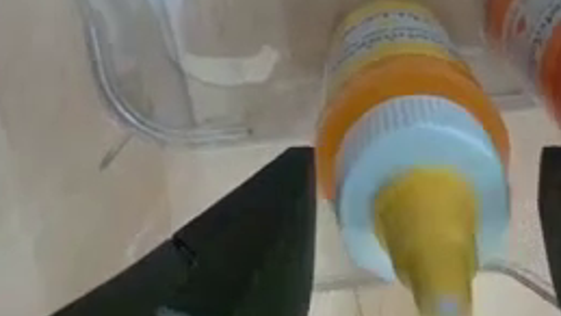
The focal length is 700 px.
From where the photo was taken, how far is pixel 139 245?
0.750ft

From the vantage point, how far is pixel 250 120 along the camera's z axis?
21.1 cm

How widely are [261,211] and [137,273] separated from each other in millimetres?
18

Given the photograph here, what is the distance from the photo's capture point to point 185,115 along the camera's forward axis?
21.2 centimetres

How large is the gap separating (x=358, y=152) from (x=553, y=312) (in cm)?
15.4

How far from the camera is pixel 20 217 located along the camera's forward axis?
228mm

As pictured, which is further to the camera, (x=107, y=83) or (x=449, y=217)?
(x=107, y=83)

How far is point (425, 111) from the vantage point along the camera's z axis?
0.105m

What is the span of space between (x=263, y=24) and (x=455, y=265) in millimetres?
125

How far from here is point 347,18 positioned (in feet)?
0.629

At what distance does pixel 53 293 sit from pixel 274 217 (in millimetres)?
173

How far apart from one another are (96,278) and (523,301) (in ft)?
0.441

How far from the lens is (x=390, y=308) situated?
0.754 feet

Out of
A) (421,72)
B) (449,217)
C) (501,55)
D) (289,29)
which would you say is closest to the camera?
(449,217)

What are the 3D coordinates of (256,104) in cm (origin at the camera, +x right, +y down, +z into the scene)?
(-0.6, -1.6, 20.9)

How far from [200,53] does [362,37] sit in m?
0.061

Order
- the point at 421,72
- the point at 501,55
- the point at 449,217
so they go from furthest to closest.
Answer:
the point at 501,55 → the point at 421,72 → the point at 449,217

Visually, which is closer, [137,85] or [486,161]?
[486,161]

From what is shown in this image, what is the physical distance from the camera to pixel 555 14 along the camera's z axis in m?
0.140

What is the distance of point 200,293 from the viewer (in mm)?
67

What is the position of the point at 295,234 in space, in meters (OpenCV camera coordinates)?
(0.002, 0.009, 0.090)

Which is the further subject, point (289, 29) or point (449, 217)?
point (289, 29)

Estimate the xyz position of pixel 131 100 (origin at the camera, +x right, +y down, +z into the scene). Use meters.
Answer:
(-0.043, -0.017, 0.212)
